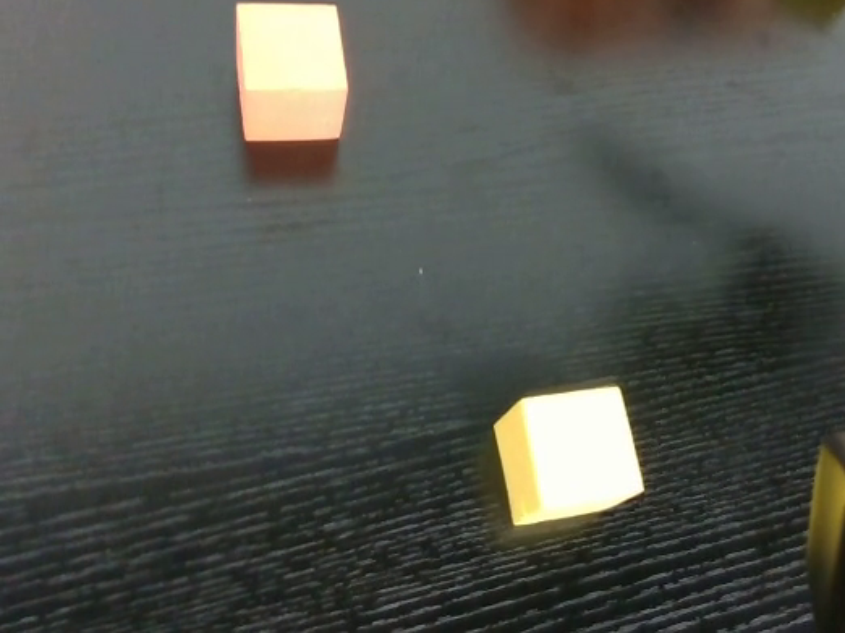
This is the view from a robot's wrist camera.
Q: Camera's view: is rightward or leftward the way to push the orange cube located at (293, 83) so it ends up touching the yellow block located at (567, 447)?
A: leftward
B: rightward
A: B: rightward
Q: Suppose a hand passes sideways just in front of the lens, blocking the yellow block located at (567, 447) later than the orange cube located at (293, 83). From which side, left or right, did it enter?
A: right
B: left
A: B: left
